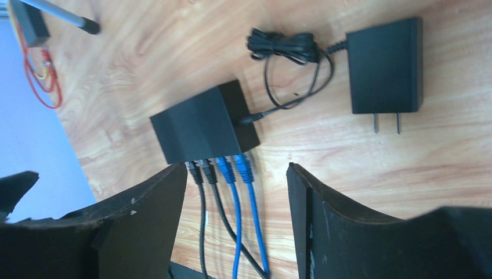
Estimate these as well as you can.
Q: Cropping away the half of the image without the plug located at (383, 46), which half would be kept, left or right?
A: right
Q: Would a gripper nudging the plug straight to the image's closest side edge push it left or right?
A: right
